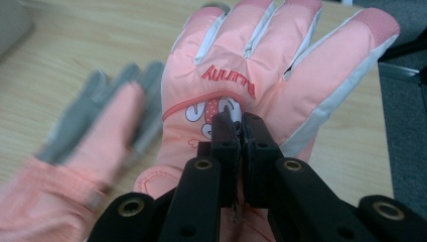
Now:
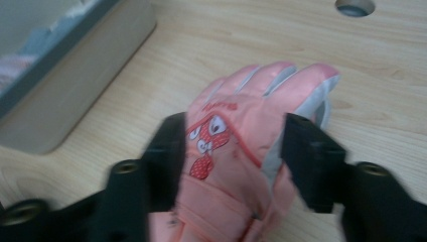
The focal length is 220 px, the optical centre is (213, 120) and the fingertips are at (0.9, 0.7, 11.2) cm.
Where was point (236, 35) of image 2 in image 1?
[113, 37]
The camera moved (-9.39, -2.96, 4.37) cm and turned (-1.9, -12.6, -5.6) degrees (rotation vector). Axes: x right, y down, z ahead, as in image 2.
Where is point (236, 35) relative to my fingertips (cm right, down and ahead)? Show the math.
Same point in image 1: (113, 37)
Lens distortion: small
Without the rotation = (113, 37) rotated by (1.9, 12.6, 5.6) degrees = (174, 28)
Parallax in x = 174 - 236 = -62 px
Pixels from centre = 174 - 213 = -39 px
Depth = (focal length * move right - pixels from centre * move ahead) / parallax = (220 * (-9.39) - (-39) * 4.37) / (-62) = (-2065.8 - (-170.43)) / (-62) = -1895.37 / (-62) = 30.6 cm
Right of the camera = (x - centre x) * depth / focal length = (236 - 213) * 30.6 / 220 = 3.2 cm
Down from the camera = (y - centre y) * depth / focal length = (35 - 120) * 30.6 / 220 = -11.8 cm
From the fingertips = (right, down, depth) - fingertips = (3.2, -11.8, 30.6) - (0.9, 0.7, 11.2) = (2.3, -12.5, 19.4) cm
Between the fingers? no
